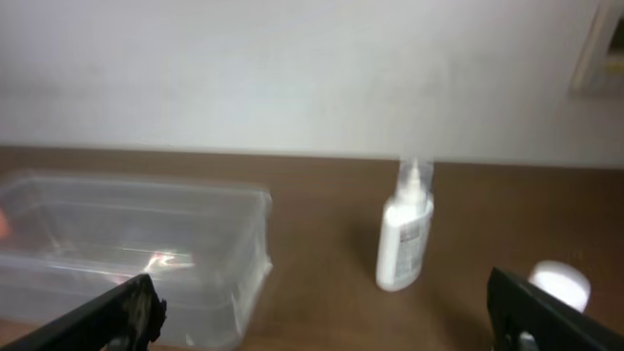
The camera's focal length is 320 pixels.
> Give me the range from the camera to the point at <301, 44>.
22.1 inches.
> What's the camera depth reading for the point at <113, 275>?
9.5 inches.
> The point at <604, 72> vs the point at <22, 317>, which is nearer the lens?
The point at <22, 317>.
> Which would the camera see as farther away: the point at <92, 21> or the point at <367, 204>?
The point at <92, 21>.
